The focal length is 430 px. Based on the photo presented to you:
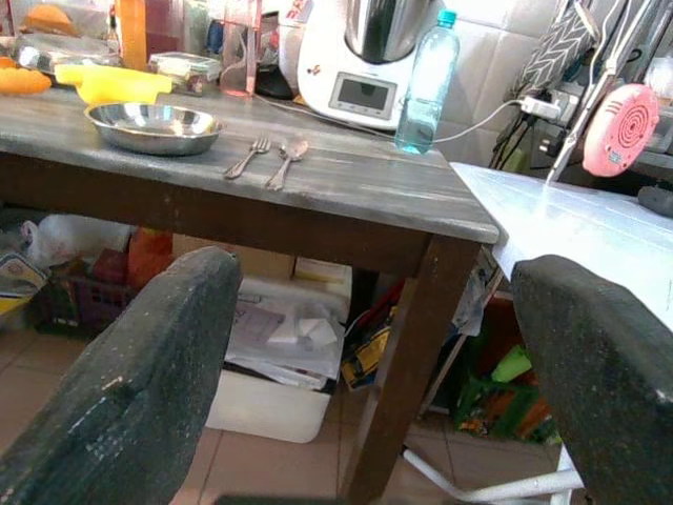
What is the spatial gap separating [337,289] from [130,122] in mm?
682

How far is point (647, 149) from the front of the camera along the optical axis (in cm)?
79.6

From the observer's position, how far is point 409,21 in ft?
2.751

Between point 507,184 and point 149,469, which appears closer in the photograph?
point 149,469

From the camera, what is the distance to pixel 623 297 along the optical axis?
0.074 meters

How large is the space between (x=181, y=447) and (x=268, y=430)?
102.7 cm

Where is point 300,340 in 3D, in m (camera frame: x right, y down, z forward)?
(-0.080, 0.205, 0.938)

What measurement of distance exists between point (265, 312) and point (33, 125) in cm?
61.6

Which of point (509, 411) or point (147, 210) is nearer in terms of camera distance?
point (147, 210)

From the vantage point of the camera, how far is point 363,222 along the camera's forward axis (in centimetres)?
49.2

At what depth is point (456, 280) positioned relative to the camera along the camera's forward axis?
54.1 centimetres

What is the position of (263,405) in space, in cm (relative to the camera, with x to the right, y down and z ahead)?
(-16.4, 35.7, 95.4)

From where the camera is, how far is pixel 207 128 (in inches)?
21.96

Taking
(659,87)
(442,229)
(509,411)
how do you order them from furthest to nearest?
(509,411)
(659,87)
(442,229)

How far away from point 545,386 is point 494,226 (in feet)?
1.441

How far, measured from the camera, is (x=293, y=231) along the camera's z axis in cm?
51.0

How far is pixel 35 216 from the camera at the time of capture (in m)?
1.064

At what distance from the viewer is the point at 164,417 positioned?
0.065 m

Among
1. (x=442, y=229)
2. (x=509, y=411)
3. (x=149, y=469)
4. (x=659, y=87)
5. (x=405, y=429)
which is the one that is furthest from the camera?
(x=509, y=411)

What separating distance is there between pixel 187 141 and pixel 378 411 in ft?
1.585

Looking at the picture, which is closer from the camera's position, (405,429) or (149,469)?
(149,469)

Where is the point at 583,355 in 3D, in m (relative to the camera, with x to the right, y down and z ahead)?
(0.043, 0.019, 0.073)

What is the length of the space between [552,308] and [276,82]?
997 millimetres
